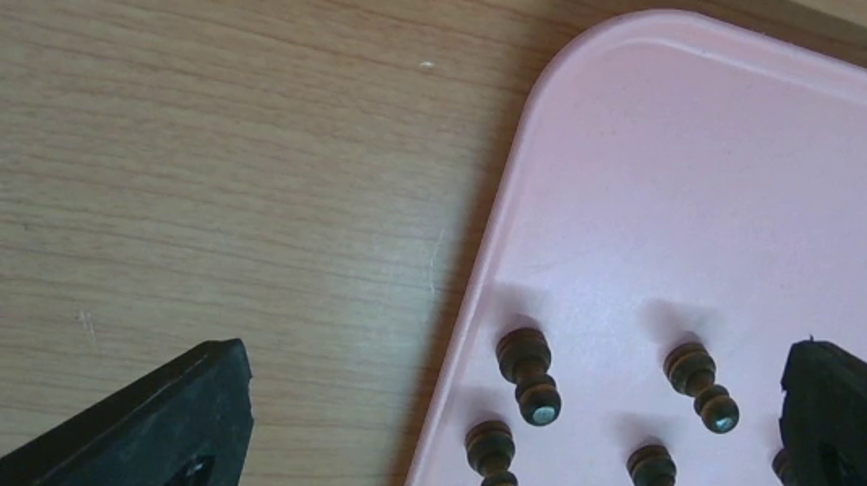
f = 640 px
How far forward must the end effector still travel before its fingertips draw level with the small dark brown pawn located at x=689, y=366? ~7.9 centimetres
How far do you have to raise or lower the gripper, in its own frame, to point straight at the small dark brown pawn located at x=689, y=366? down by 7.2 centimetres
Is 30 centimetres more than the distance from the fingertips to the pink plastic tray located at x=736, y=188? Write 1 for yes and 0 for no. 1
